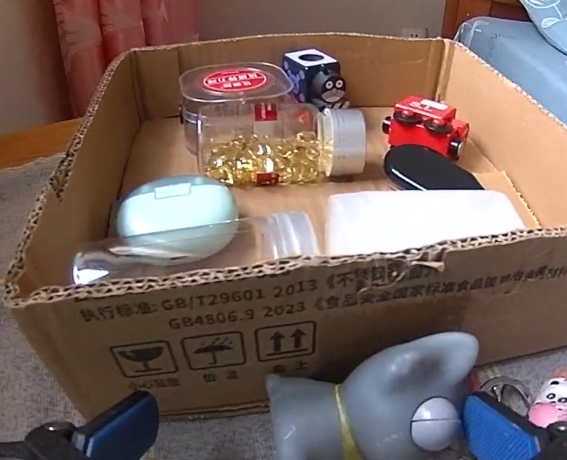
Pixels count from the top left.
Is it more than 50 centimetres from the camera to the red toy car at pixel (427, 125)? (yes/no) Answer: no
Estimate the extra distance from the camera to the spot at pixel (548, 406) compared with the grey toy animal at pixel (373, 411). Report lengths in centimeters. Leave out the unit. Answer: 2.6
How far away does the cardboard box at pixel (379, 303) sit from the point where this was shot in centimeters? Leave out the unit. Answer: 14.9
